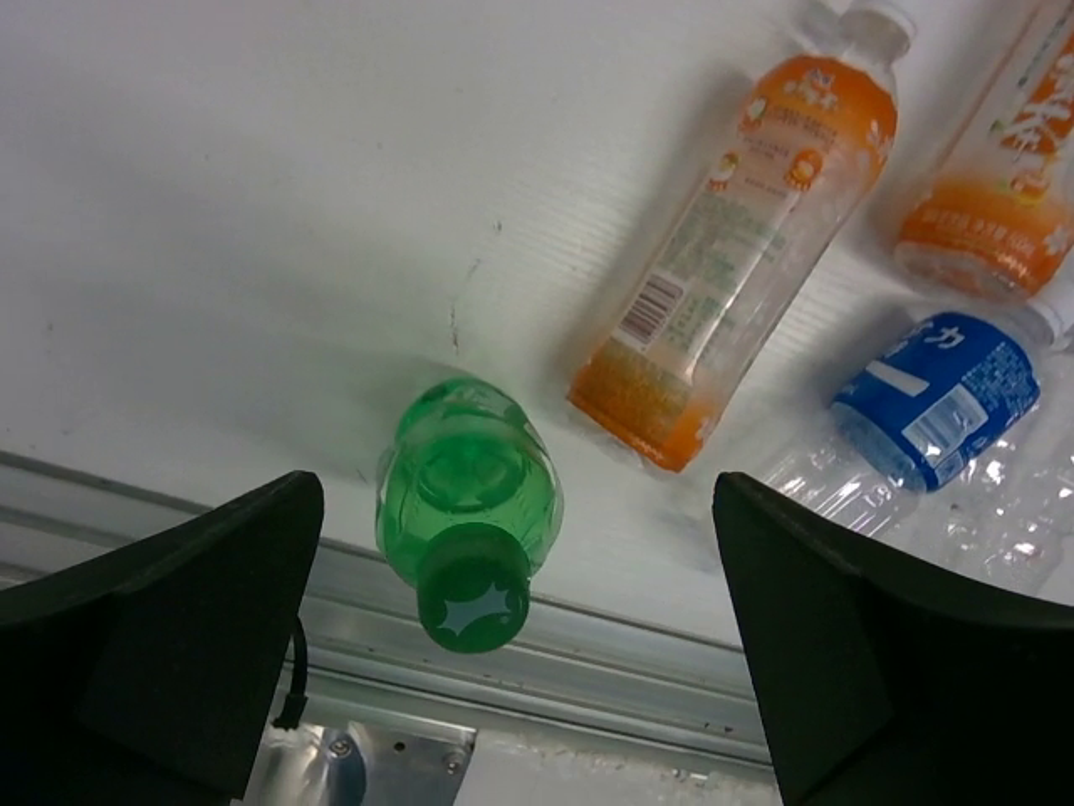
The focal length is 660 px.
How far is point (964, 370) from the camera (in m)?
0.285
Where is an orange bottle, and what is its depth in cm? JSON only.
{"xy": [808, 146], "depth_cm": 24.7}
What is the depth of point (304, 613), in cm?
33.5
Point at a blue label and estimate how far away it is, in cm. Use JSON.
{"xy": [945, 393], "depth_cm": 28.4}
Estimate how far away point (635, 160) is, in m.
0.300
